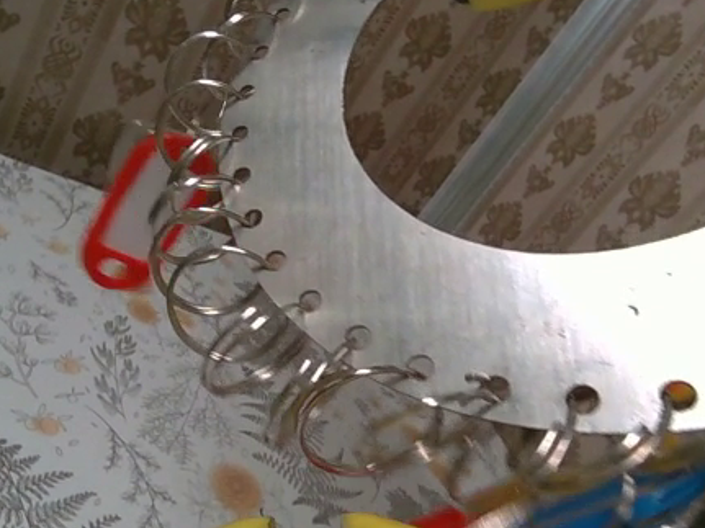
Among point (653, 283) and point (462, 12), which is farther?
point (462, 12)

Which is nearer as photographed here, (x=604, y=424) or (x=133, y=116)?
(x=604, y=424)

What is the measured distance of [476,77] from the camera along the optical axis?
2.744 feet

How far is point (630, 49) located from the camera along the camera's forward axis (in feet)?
2.651

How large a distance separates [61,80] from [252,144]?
610mm

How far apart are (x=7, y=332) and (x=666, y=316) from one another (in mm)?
422

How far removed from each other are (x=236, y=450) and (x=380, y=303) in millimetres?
382

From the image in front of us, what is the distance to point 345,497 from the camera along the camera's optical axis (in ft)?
1.584

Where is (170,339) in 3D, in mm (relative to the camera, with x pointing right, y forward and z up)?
(-149, 512, -62)

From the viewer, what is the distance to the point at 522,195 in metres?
0.866

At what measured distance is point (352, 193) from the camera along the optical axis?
11.5 cm

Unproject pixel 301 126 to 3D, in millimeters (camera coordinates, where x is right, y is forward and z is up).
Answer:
(-10, 125, 27)

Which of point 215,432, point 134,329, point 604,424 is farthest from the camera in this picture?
point 134,329

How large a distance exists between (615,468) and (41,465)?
345 millimetres

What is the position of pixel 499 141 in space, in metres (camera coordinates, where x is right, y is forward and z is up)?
(0.196, 0.887, 0.164)

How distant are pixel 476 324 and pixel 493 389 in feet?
0.033

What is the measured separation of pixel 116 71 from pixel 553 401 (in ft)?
2.204

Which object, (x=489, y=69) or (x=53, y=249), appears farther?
(x=489, y=69)

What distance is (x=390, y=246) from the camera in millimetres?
107

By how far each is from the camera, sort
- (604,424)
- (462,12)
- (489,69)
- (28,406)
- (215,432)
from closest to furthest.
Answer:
(604,424), (28,406), (215,432), (462,12), (489,69)

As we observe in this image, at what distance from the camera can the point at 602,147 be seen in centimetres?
79.6

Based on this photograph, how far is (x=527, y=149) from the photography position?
0.880m

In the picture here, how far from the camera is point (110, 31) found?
2.087 feet
